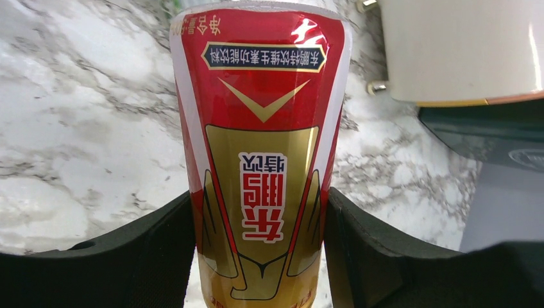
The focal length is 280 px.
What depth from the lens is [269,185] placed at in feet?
0.33

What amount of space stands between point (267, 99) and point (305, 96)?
1.3 cm

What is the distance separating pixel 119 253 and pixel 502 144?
0.60m

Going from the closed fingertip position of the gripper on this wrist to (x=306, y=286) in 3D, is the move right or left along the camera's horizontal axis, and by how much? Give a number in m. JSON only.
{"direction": "right", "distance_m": 0.022}

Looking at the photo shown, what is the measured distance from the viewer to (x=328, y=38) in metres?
0.09

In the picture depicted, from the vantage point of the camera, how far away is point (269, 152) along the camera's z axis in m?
0.10

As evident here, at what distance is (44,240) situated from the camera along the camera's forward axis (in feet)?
0.79

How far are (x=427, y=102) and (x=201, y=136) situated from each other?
0.34m

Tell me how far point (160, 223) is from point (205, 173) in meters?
0.02

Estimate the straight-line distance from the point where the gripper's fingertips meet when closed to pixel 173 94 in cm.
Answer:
18.6

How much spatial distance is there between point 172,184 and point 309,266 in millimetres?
214

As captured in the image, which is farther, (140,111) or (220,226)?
(140,111)

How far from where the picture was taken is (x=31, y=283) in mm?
46

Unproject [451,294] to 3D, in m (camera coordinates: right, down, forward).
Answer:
(0.029, 0.023, 0.046)

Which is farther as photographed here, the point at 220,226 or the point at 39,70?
the point at 39,70

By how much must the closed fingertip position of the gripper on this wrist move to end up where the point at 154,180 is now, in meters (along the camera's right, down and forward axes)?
(-0.117, 0.005, 0.137)

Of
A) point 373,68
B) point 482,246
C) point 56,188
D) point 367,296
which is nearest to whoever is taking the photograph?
point 367,296

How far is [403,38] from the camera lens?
13.68 inches

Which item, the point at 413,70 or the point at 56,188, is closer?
the point at 56,188

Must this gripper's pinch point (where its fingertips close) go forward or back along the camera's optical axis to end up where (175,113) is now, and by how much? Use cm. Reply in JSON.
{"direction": "forward", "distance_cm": 13.9}

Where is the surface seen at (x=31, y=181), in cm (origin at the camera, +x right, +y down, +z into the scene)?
(-20.4, 2.0, 23.1)

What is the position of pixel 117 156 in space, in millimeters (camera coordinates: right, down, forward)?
(-150, -1, 264)

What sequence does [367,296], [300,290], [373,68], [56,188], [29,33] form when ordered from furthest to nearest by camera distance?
[373,68] > [56,188] > [29,33] > [300,290] > [367,296]

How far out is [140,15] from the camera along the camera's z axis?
0.26 meters

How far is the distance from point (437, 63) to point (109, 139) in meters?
0.36

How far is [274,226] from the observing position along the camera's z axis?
108mm

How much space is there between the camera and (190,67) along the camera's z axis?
92mm
